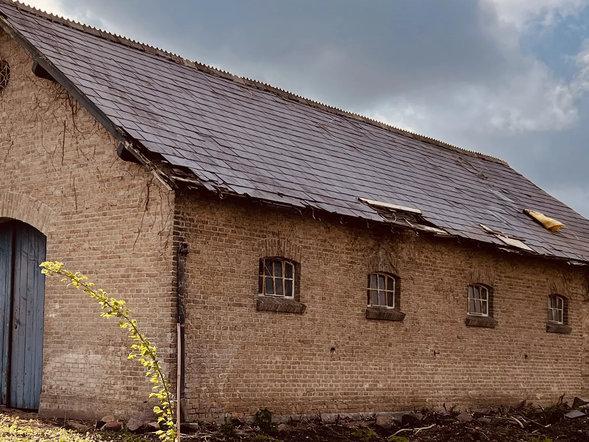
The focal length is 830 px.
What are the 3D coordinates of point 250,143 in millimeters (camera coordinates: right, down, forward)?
(-825, -1386, 15328)

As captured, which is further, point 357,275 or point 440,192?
point 440,192

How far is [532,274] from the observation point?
63.1ft

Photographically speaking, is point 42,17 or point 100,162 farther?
point 42,17

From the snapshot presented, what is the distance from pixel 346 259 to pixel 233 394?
3.39 meters

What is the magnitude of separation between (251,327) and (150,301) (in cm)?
172

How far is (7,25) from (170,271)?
215 inches

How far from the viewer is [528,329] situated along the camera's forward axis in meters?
19.0

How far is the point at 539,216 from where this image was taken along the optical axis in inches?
858

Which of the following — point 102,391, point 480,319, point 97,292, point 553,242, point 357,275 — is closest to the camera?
point 97,292

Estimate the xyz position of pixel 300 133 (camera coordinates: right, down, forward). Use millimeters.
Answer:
(84, -1825, 18007)

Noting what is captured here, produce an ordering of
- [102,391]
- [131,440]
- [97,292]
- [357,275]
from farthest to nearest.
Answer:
[357,275]
[102,391]
[131,440]
[97,292]

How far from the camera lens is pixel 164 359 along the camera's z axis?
11.5 meters

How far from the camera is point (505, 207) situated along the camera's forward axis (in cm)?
2193

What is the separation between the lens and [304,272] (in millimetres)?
13677

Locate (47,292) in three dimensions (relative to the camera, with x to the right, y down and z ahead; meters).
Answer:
(-4.11, 1.17, 13.40)

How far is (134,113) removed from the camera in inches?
524

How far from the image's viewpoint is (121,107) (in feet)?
43.2

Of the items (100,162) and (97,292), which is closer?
(97,292)

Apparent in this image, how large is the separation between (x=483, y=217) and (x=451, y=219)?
84.8 inches

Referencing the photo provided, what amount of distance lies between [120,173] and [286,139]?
5.06 meters

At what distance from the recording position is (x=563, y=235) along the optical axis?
22027 mm

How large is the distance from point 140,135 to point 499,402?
10199mm
